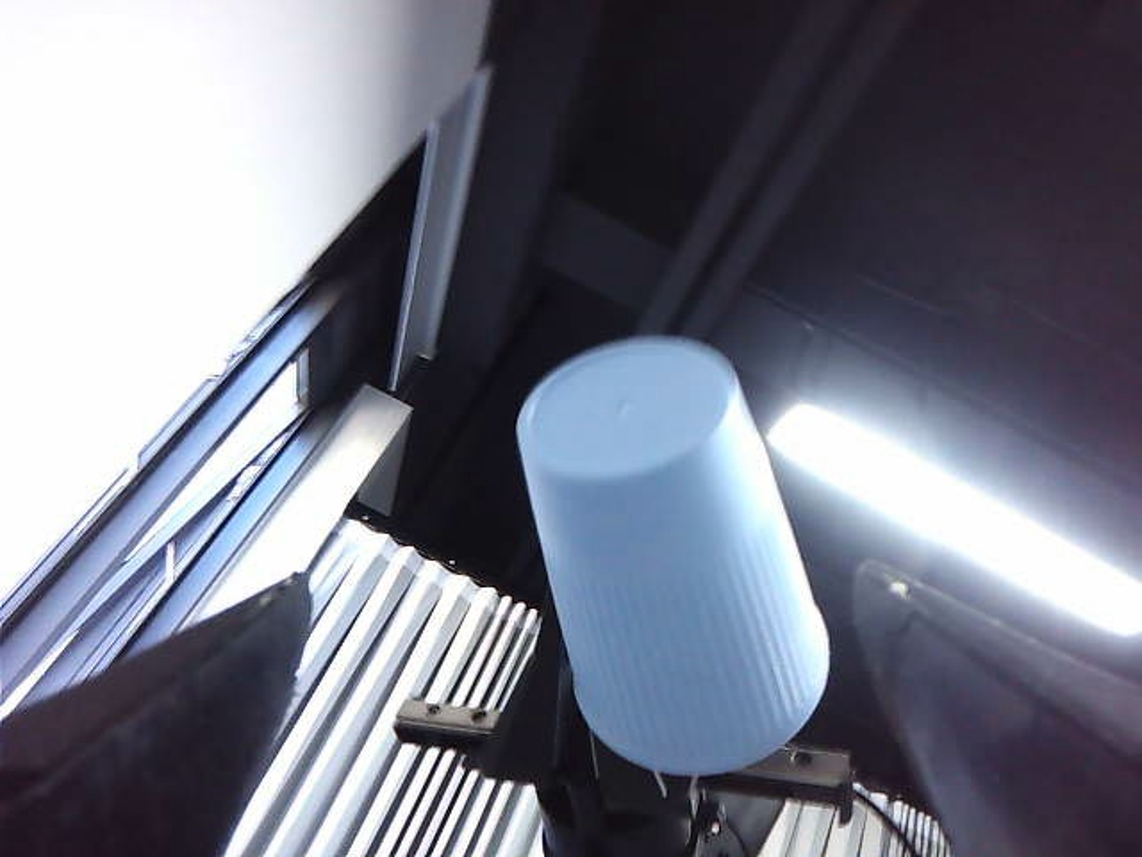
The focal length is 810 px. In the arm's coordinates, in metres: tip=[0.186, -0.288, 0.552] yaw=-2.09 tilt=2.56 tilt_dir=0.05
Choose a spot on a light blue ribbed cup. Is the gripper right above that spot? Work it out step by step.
Light blue ribbed cup: at (696, 638)
Spot straight below the gripper: (583, 593)
Gap right in the picture: about 0.018 m
Gap up in the picture: about 0.023 m, ignoring height (the point only appears below the landing spot because of the viewpoint)
Picture right, in the arm's axes = (cos(yaw), sin(yaw)) = (cos(-2.09), sin(-2.09)) = (-0.496, -0.868)
Picture up, in the arm's axes = (-sin(yaw), cos(yaw)) = (0.868, -0.496)
Move = gap right * picture right + gap up * picture up = 0.018 * (-0.496, -0.868) + 0.023 * (0.868, -0.496) = (0.011, -0.027) m
Target = tip + move = (0.186, -0.288) + (0.011, -0.027) = (0.197, -0.315) m
Length of the move = sqrt(0.011^2 + (-0.027)^2) = 0.029 m
Lined up (within 0.02 m)? 0.029 >= 0.02, so no
